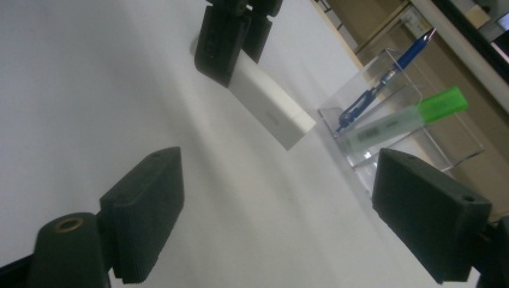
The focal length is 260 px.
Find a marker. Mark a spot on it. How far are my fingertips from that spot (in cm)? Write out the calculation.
Where the fingertips would meet: at (274, 159), depth ~ 11.2 cm
Marker: at (385, 127), depth ~ 26.3 cm
Ahead = object depth - fingertip depth = 26.3 - 11.2 = 15.1 cm
Right of the fingertips ~ 12.4 cm
Down from the fingertips ~ -2.3 cm
Straight-line distance = sqrt(ahead**2 + right**2 + down**2) = sqrt(15.1**2 + 12.4**2 + (-2.3)**2) = 19.7 cm
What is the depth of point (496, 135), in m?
1.308
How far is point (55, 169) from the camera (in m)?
0.143
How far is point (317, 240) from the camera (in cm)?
21.5
